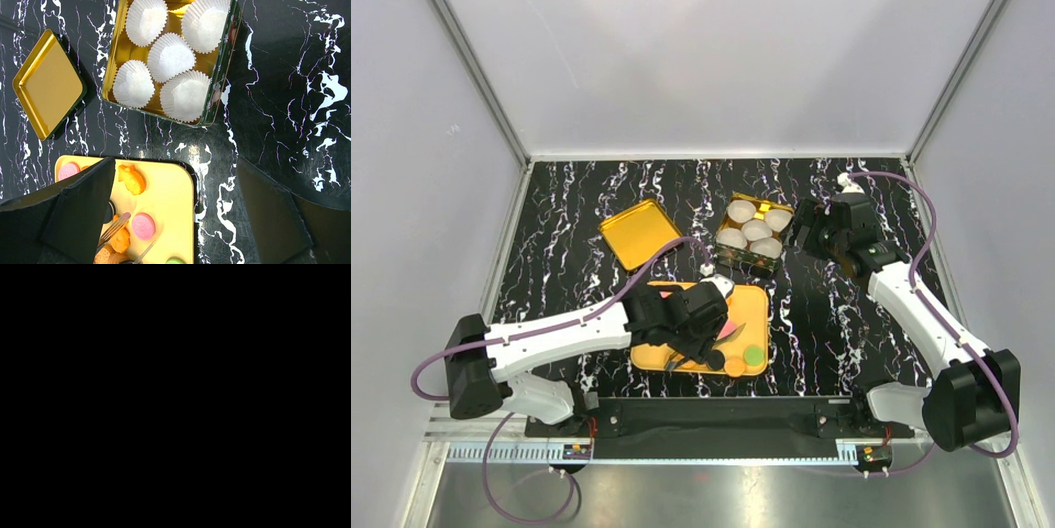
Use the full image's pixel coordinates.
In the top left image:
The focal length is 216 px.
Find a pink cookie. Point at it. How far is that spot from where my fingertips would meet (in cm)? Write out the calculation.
Where the fingertips would meet: pixel (174, 162), depth ≈ 14.9 cm
Pink cookie: pixel (143, 225), depth ≈ 36.1 cm
Ahead = object depth - fingertip depth = 36.1 - 14.9 = 21.2 cm
Right of the fingertips ≈ -5.6 cm
Down from the fingertips ≈ 13.5 cm
Distance = √(ahead² + right² + down²) = √(21.2² + (-5.6)² + 13.5²) = 25.7 cm
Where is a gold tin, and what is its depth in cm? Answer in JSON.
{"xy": [217, 107], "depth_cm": 30.0}
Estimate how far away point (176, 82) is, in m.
0.301
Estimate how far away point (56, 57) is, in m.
0.449
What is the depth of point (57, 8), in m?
0.445
